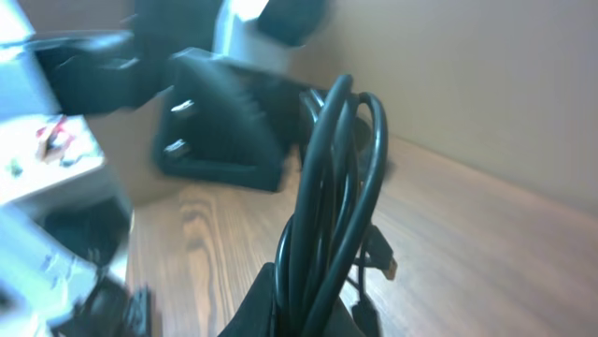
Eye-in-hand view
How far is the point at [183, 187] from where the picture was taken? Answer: The camera is 970 mm from the point at [183, 187].
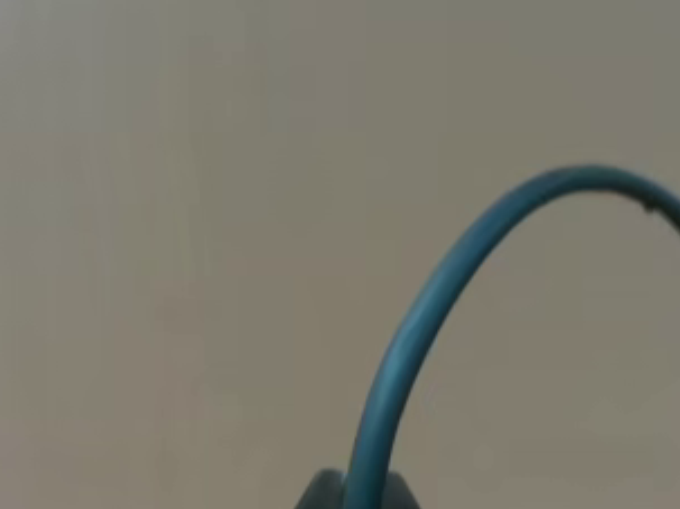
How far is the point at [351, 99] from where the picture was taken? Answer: The camera is 292 mm from the point at [351, 99].
